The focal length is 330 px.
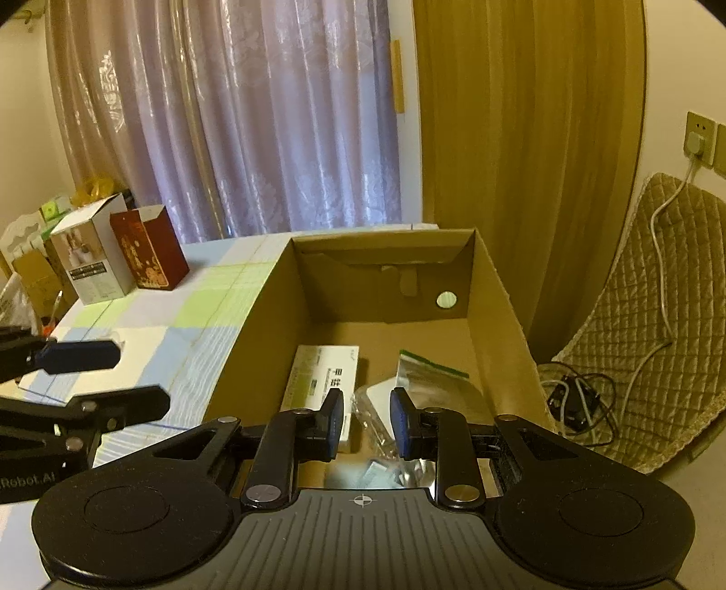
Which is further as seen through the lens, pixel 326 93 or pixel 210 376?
pixel 326 93

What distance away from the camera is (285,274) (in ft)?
1.17

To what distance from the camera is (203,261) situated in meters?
0.63

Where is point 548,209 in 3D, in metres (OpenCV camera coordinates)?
(0.387, -0.218, 0.609)

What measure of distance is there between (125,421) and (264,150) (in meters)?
1.49

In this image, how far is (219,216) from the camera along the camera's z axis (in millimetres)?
1497

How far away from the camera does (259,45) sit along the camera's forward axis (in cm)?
102.9

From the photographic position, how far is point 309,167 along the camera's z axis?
1397mm

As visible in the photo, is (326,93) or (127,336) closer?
(127,336)

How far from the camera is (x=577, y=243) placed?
65.3cm

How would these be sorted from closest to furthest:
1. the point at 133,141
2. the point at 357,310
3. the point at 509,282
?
the point at 357,310
the point at 509,282
the point at 133,141

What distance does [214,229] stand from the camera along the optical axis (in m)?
1.53

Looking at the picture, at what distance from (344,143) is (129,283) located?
3.505ft

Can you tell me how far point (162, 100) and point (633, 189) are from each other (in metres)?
1.74

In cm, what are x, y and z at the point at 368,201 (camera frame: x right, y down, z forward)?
(2.5, -51.0, 148.7)

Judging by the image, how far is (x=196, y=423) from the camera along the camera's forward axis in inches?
13.35

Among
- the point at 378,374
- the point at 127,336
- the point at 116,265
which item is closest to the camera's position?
the point at 378,374

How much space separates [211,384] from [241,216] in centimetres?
133.6

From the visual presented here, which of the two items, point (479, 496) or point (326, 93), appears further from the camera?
point (326, 93)

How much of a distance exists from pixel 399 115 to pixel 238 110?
746 mm

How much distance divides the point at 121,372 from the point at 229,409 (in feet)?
1.04

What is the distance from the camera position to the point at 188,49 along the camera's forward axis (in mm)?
959

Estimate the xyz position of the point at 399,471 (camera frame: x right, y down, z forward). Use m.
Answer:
(0.029, 0.126, 0.250)
